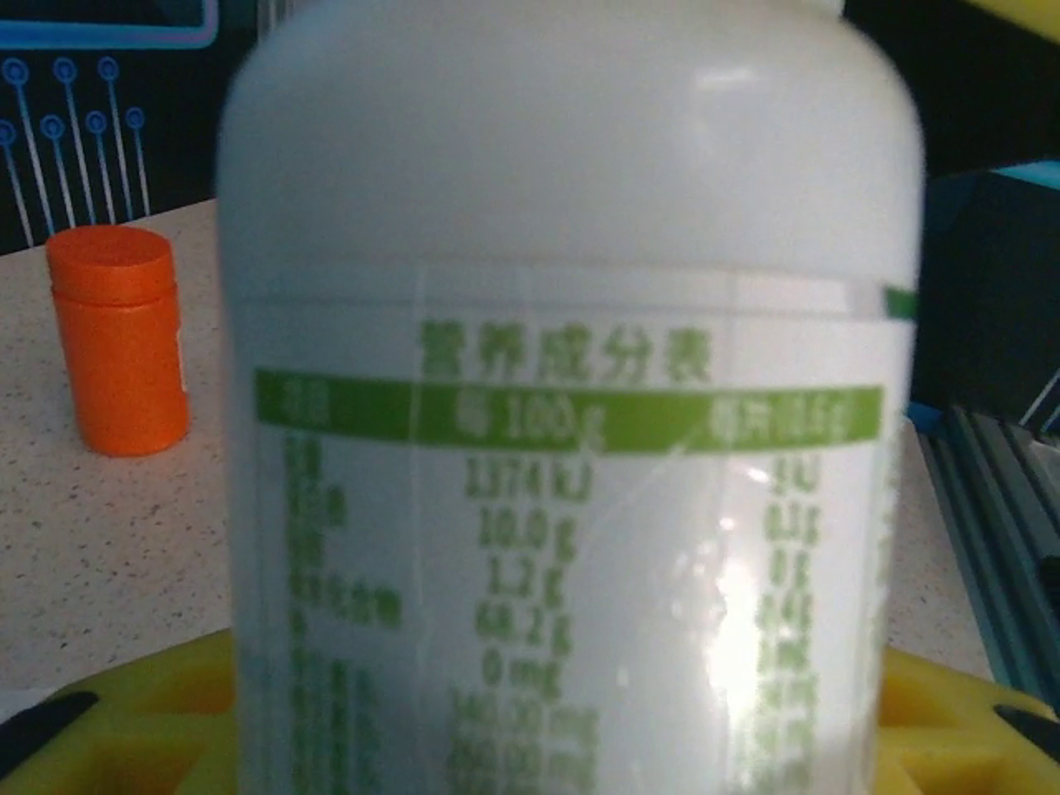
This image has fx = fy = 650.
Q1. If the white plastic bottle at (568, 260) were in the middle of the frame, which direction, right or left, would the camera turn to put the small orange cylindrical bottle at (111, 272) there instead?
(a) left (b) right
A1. (a) left

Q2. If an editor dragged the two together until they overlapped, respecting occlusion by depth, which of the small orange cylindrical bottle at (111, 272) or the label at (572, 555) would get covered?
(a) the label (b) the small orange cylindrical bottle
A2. (b) the small orange cylindrical bottle

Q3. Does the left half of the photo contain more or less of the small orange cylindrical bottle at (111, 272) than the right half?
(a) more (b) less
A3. (a) more

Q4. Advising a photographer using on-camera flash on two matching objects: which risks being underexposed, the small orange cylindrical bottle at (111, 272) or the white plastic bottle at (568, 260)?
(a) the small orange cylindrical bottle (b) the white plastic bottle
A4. (a) the small orange cylindrical bottle

